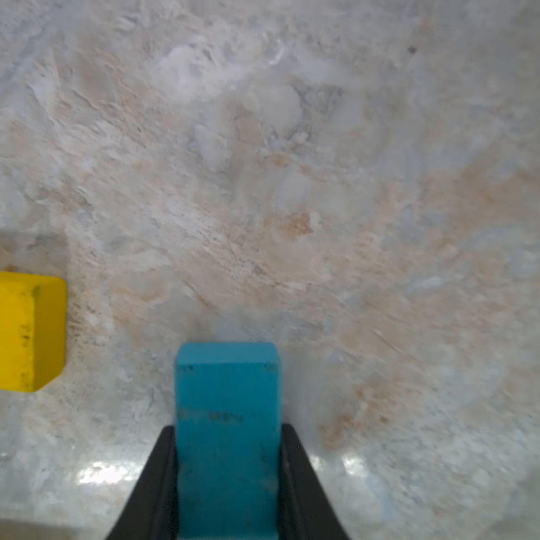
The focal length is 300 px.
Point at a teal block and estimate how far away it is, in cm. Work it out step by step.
Location: (227, 375)
Endpoints: (176, 441), (280, 441)
Size in the image = 280 - 176 = 104 px
True size ≈ 2.8 cm
Distance = focal length * true size / size in the image = 300 * 2.8 / 104 = 8.1 cm
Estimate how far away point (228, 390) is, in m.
0.080
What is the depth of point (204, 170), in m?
0.091
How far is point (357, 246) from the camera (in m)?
0.091
